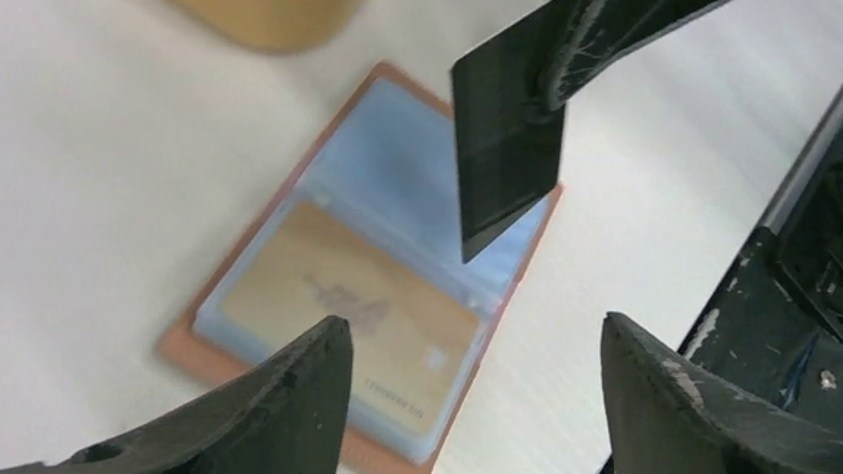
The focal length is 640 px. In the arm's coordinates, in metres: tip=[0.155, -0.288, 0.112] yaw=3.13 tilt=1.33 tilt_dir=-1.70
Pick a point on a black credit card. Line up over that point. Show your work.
Black credit card: pixel (508, 146)
Spot straight below the gripper: (368, 398)
Gap right in the image ≈ 0.019 m
Gap up in the image ≈ 0.067 m
Image right, in the arm's axes = (cos(yaw), sin(yaw)) = (cos(3.13), sin(3.13)) = (-1.000, 0.012)
Image up, in the arm's axes = (-sin(yaw), cos(yaw)) = (-0.012, -1.000)
Move = gap right × image right + gap up × image up = 0.019 × (-1.000, 0.012) + 0.067 × (-0.012, -1.000) = (-0.020, -0.067) m
New position = tip + move = (0.155, -0.288) + (-0.020, -0.067) = (0.135, -0.355) m
Distance to move = √((-0.020)² + (-0.067)²) = 0.070 m
Lined up before moving (within 0.02 m)? 0.070 ≥ 0.02, so no
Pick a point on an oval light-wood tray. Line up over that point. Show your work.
Oval light-wood tray: pixel (247, 19)
Spot straight below the gripper: (368, 398)
Gap right in the image ≈ -0.062 m
Gap up in the image ≈ 0.136 m
Image right, in the arm's axes = (cos(yaw), sin(yaw)) = (cos(3.13), sin(3.13)) = (-1.000, 0.012)
Image up, in the arm's axes = (-sin(yaw), cos(yaw)) = (-0.012, -1.000)
Move = gap right × image right + gap up × image up = -0.062 × (-1.000, 0.012) + 0.136 × (-0.012, -1.000) = (0.060, -0.137) m
New position = tip + move = (0.155, -0.288) + (0.060, -0.137) = (0.215, -0.425) m
Distance to move = √(0.060² + (-0.137)²) = 0.150 m
Lined up before moving (within 0.02 m)? 0.150 ≥ 0.02, so no
